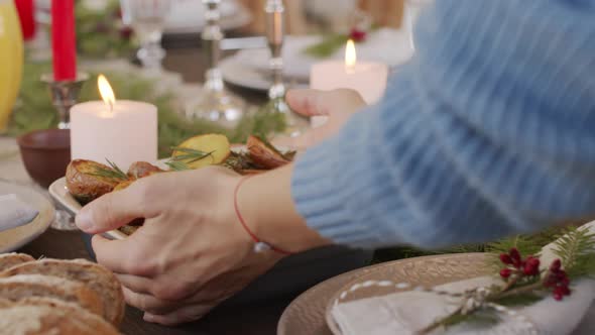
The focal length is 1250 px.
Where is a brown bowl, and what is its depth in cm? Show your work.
Pixel: (45, 154)
Opposite edges: (42, 186), (48, 129)
Span in the image = √((48 − 42)² + (186 − 129)²) = 57 px
True span ≈ 5.2 cm
Distance from the camera = focal length × true span ÷ span in the image = 1250 × 5.2 ÷ 57 = 114.0 cm
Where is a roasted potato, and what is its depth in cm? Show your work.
Pixel: (91, 180)
Opposite edges: (67, 180), (125, 180)
Span in the image = 125 − 67 = 58 px
True span ≈ 4.5 cm
Distance from the camera = focal length × true span ÷ span in the image = 1250 × 4.5 ÷ 58 = 97.0 cm
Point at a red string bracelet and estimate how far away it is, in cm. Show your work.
Pixel: (255, 238)
Opposite edges: (234, 190), (266, 249)
Span in the image = √((266 − 234)² + (249 − 190)²) = 67 px
True span ≈ 4.7 cm
Distance from the camera = focal length × true span ÷ span in the image = 1250 × 4.7 ÷ 67 = 87.7 cm
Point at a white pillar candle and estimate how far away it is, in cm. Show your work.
Pixel: (114, 131)
Opposite edges: (71, 128), (156, 134)
Span in the image = √((156 − 71)² + (134 − 128)²) = 85 px
True span ≈ 7.3 cm
Distance from the camera = focal length × true span ÷ span in the image = 1250 × 7.3 ÷ 85 = 107.4 cm
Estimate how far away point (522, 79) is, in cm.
77.2
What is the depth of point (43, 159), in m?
1.140
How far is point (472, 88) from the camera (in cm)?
77.7
